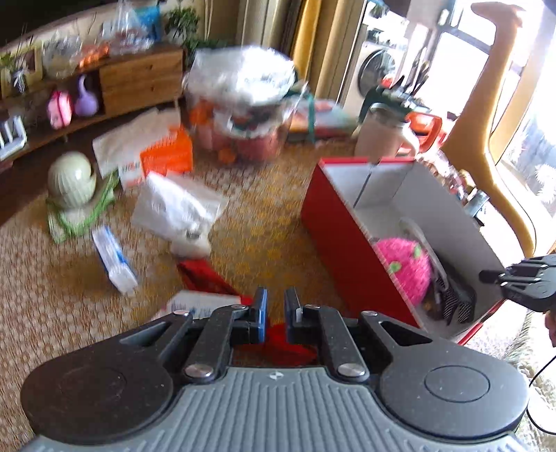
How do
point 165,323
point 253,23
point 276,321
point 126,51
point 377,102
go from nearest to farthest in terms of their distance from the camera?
point 165,323
point 276,321
point 377,102
point 126,51
point 253,23

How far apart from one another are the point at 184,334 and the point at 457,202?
41.0cm

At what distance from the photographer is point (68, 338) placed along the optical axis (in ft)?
0.741

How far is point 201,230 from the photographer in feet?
1.138

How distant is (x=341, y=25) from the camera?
1213mm

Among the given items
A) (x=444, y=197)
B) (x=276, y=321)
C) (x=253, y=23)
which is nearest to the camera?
(x=276, y=321)

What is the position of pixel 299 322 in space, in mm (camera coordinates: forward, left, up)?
(97, -9, -35)

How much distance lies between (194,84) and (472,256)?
0.493m

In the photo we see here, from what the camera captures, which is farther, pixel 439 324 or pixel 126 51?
pixel 126 51

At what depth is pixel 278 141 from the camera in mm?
472

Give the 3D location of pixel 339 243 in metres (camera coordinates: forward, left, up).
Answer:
(0.305, -0.077, -0.014)

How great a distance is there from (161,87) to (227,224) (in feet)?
4.483

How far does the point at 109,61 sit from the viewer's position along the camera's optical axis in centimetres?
97.6

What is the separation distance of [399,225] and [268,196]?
23.7 centimetres

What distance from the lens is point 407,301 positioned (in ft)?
0.698

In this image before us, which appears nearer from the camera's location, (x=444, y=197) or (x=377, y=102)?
(x=444, y=197)

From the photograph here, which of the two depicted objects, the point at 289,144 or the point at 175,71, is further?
the point at 175,71

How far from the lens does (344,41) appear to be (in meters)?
1.296

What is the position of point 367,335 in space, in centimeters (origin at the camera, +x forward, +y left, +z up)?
(8.1, -3.2, -3.6)

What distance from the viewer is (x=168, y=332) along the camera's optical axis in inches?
3.01

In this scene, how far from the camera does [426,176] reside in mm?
374

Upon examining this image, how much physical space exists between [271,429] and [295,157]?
0.516m

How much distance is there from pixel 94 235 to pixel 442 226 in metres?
0.508
